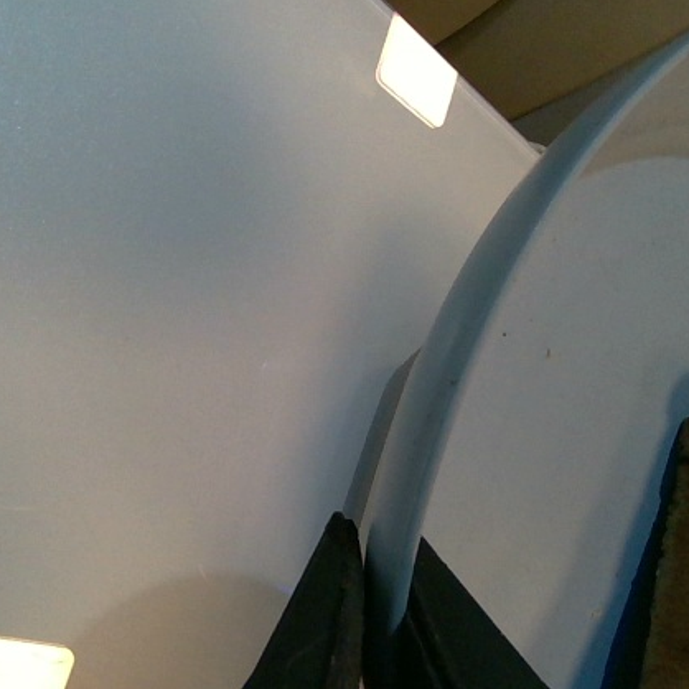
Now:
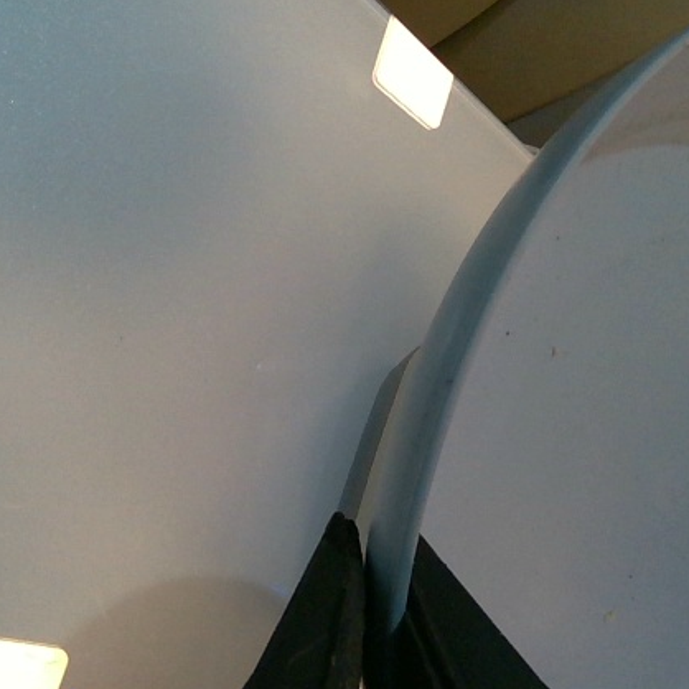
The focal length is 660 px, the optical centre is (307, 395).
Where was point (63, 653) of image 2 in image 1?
[70, 652]
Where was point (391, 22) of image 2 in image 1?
[395, 20]
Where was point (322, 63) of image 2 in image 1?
[326, 62]
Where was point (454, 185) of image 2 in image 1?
[457, 184]
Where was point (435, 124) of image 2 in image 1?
[439, 122]
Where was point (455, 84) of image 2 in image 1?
[460, 82]
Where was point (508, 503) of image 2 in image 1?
[520, 505]
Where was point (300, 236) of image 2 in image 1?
[305, 235]
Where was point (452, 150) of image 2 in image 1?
[456, 149]
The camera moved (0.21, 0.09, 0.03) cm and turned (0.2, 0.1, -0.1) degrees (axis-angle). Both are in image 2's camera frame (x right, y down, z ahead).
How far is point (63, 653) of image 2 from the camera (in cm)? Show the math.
Same point in image 1: (70, 652)
Lens distortion: small
With the camera's turn undone = (70, 652) rotated by (-0.2, -0.1, 0.1) degrees = (68, 654)
Shift in x = 68 − 63 = 5 px, too small to triangulate
Depth by eye ≈ 35.0 cm
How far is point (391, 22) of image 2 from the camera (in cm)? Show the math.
Same point in image 1: (395, 20)
Lens distortion: small
With the camera's turn undone = (395, 20) rotated by (-0.2, -0.1, 0.1) degrees = (394, 23)
Shift in x = 394 − 391 = 3 px, too small to triangulate
Depth by eye ≈ 48.8 cm
